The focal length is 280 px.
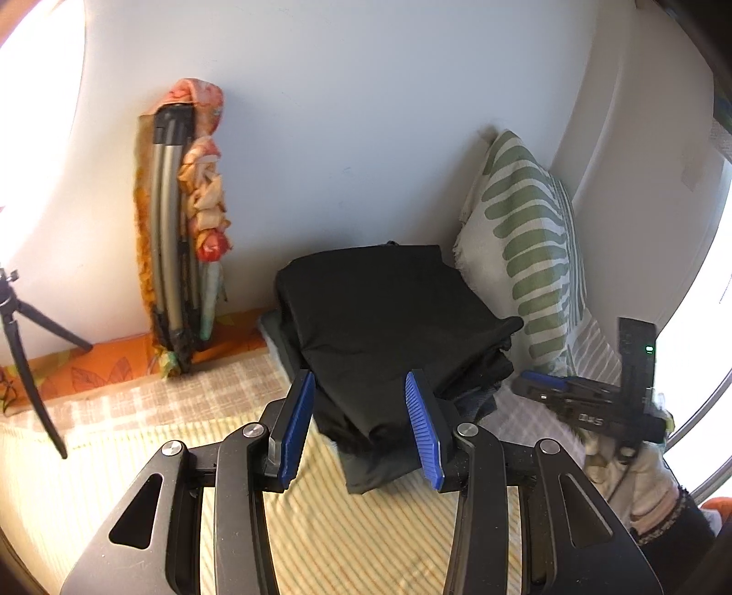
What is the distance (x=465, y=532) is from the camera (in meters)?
0.04

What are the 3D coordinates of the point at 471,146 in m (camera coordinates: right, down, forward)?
(0.206, -0.292, 0.439)

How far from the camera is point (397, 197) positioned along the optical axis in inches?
16.81

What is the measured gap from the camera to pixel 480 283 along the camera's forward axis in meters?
0.52

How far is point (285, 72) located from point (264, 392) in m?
0.35

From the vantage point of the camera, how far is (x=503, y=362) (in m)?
0.24

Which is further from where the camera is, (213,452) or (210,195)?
(210,195)

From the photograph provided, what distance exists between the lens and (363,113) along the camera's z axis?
11.41 inches

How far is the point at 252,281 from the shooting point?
37.0cm

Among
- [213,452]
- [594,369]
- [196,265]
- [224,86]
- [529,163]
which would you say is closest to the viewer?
[213,452]

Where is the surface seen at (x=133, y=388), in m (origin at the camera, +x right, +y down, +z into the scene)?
(-0.259, 0.098, 0.230)

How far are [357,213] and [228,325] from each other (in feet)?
0.80

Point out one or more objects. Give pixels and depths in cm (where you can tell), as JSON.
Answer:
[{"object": "small black tripod", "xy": [18, 351]}, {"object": "green-and-white striped pillow", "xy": [531, 256], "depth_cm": 45.4}, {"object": "striped bed sheet", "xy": [366, 527], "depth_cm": 20.7}]

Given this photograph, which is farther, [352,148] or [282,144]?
[352,148]

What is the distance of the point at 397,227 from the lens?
0.47 m

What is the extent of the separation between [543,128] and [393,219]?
0.56 metres

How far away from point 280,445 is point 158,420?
25.5 centimetres

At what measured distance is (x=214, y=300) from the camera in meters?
0.27
